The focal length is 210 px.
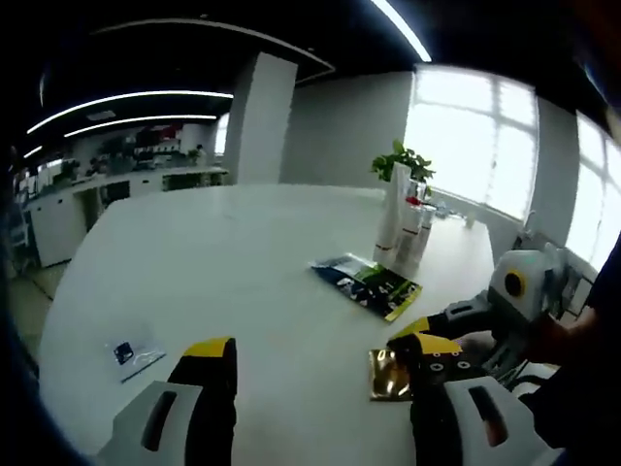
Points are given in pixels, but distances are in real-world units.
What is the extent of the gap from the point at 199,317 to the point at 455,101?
2862 mm

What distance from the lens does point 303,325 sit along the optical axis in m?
0.203

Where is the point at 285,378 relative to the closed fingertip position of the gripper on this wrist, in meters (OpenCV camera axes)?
(-0.025, 0.058, 0.017)

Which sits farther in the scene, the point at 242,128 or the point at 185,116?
the point at 185,116

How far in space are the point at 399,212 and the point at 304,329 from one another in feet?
0.810

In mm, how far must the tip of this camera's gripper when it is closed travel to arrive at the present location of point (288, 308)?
109

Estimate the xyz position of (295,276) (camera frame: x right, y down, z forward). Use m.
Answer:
(-0.035, 0.045, 0.291)

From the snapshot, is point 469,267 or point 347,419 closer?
point 347,419

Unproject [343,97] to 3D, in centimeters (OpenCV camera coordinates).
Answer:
(34.6, -219.3, 249.3)

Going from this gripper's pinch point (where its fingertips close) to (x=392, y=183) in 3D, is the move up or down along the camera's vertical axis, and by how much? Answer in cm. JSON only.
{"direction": "up", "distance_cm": 15.1}

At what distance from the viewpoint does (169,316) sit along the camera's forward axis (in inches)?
6.56

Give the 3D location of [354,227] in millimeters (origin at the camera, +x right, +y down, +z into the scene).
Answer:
(95, -46, 557)

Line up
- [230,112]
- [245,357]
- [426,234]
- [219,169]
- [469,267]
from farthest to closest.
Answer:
[230,112]
[219,169]
[469,267]
[426,234]
[245,357]

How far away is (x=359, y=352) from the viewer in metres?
0.177

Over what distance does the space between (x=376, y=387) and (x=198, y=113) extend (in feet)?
19.822

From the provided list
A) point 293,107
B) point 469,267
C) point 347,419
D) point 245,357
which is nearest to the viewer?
point 347,419

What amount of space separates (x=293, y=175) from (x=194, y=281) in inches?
134.18

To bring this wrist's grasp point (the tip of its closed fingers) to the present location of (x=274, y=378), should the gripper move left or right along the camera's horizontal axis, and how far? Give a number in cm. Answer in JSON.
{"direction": "left", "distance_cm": 3.4}

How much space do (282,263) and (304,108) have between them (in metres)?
3.593

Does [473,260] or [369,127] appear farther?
[369,127]

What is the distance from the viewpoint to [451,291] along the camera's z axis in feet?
0.991

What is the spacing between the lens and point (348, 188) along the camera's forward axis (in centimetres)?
145.3

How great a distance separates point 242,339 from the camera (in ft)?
0.558

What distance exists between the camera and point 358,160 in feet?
8.497

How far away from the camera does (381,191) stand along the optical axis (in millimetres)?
1692

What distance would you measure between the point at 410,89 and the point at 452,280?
2.659 metres

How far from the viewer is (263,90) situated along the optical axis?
2152 millimetres
